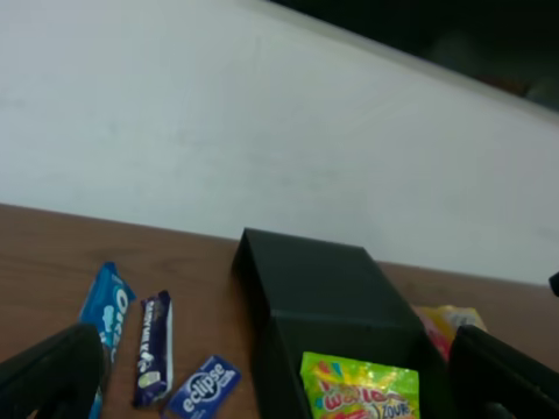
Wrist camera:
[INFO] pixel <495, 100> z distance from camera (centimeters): 72.5
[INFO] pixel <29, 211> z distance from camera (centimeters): 54.5
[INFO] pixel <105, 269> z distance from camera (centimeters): 41.9
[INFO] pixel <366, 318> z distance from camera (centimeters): 43.8
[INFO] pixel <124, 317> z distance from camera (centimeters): 39.1
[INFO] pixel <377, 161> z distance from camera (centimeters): 71.6
